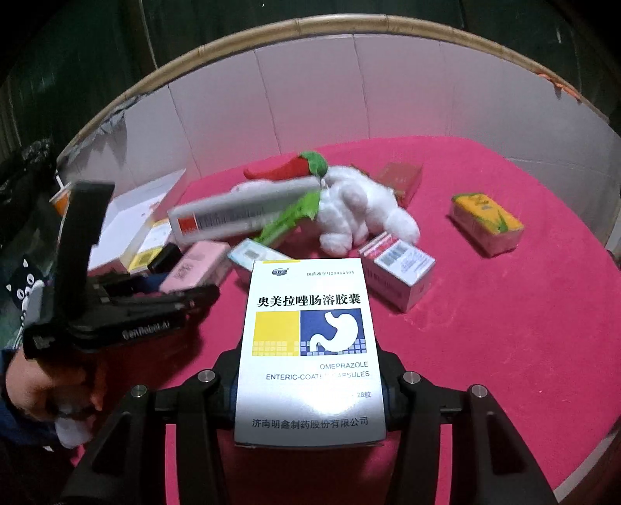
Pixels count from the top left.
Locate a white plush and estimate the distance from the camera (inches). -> (357, 210), 7.5 inches
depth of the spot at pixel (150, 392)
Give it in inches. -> about 2.5 inches
